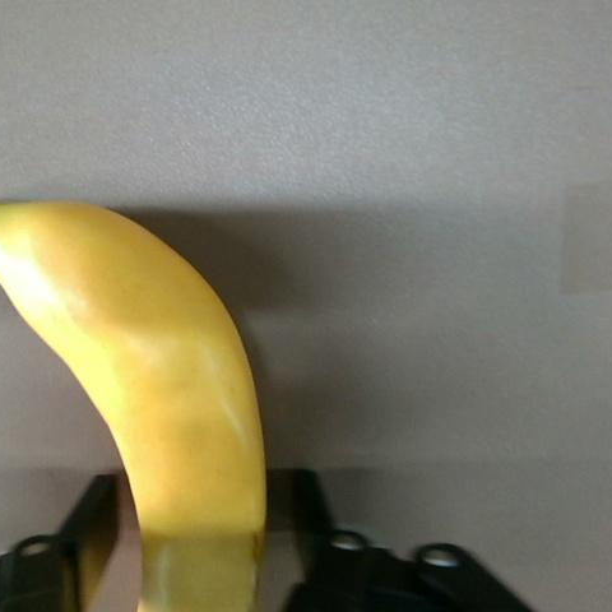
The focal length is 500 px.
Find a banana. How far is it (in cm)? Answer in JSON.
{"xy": [139, 328], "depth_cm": 10.4}
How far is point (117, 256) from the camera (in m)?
0.112
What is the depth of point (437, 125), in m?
0.125
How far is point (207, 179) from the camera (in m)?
0.130
